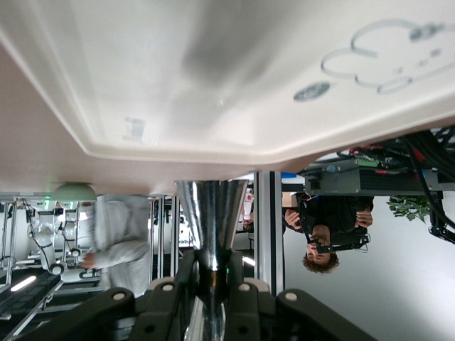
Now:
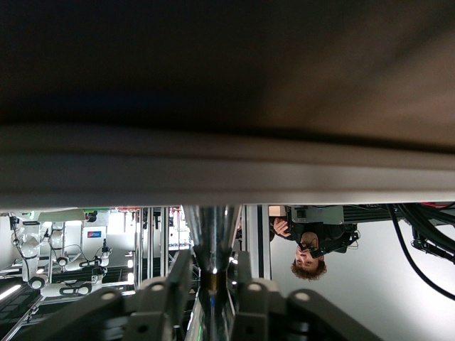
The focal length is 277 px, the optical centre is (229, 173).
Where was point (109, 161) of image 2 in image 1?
out of view
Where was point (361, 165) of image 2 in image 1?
out of view
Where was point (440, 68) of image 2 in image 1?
out of view
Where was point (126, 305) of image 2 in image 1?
on the gripper
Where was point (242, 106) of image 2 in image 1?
out of view
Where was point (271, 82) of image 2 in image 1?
out of view
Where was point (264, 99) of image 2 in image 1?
out of view
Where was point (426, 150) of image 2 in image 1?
out of view
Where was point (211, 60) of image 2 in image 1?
out of view
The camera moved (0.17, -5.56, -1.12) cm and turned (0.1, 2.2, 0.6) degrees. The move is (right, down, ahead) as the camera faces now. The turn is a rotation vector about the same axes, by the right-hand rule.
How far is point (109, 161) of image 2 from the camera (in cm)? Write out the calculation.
In image 1: out of view, so can't triangulate
Estimated depth ≈ 6.1 cm
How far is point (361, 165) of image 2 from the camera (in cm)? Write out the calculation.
In image 1: out of view, so can't triangulate
Estimated depth ≈ 8.6 cm
